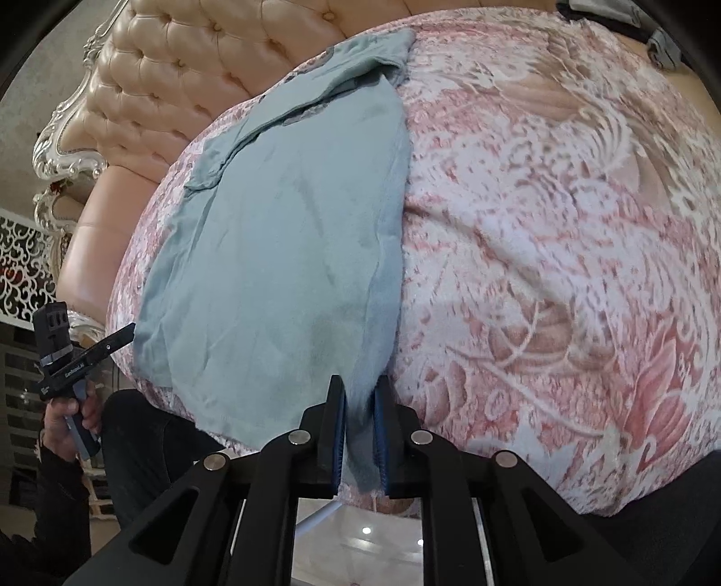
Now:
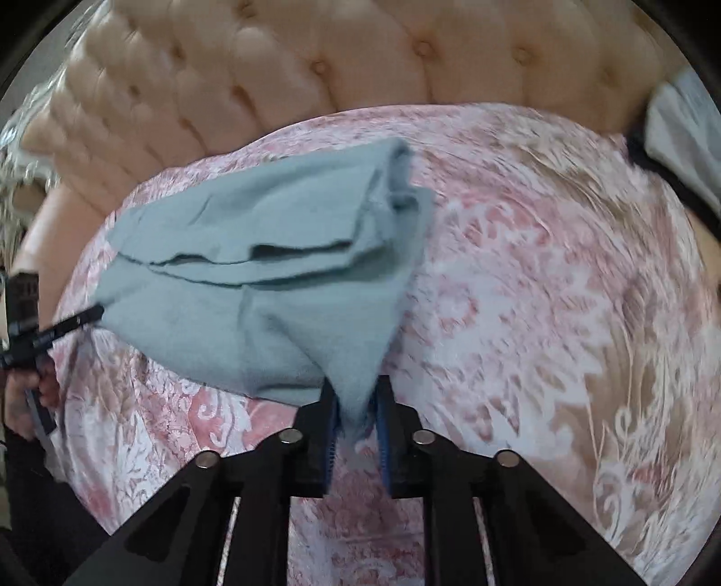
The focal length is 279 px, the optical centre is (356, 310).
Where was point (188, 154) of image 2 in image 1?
[236, 102]
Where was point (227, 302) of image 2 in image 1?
[310, 92]
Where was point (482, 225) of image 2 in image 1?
[447, 39]
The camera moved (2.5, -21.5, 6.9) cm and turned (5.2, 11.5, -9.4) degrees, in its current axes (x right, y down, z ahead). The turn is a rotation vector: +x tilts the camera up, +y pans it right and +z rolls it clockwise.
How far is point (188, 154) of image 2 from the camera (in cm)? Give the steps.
Match in image 1: (236, 102)
Lens distortion: too large to triangulate
Depth by eye ~ 42.9 cm
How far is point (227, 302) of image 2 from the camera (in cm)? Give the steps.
Match in image 1: (310, 92)
Lens distortion: too large to triangulate
Depth by eye ~ 16.7 cm
